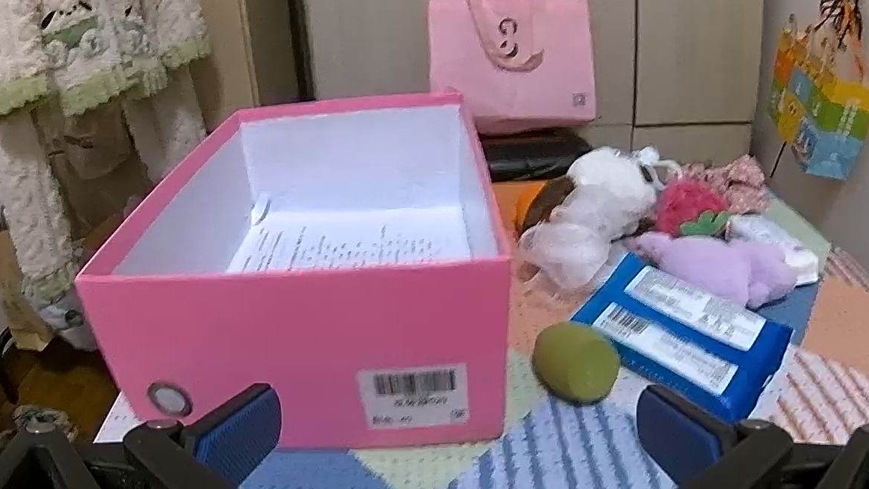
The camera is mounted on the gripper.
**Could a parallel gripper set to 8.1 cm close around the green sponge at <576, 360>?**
Yes

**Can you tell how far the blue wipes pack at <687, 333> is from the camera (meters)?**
That's 0.312 m.

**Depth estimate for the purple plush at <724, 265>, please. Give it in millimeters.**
The camera is 358 mm from the purple plush at <724, 265>.

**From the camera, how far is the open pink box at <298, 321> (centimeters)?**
Looks like 23.3 cm.

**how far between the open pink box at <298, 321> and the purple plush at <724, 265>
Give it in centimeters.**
~28.5 cm

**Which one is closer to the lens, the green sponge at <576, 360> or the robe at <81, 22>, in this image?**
That would be the green sponge.

